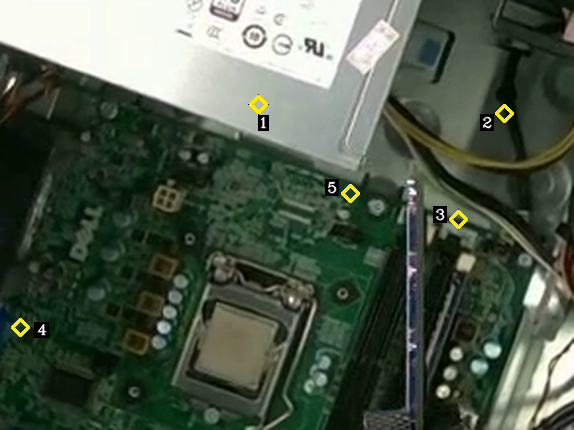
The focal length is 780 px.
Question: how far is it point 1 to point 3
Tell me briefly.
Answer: roughly 16.7cm

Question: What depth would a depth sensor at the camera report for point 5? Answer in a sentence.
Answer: It's about 36.1cm away.

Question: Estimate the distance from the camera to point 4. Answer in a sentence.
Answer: It's roughly 37.8cm from the lens.

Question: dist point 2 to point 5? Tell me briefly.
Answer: Around 8.2cm, point to point.

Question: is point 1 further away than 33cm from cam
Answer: no

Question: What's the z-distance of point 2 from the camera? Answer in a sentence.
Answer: Point 2 sits about 35.9cm away.

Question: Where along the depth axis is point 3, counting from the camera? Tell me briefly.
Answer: 35.9cm or so.

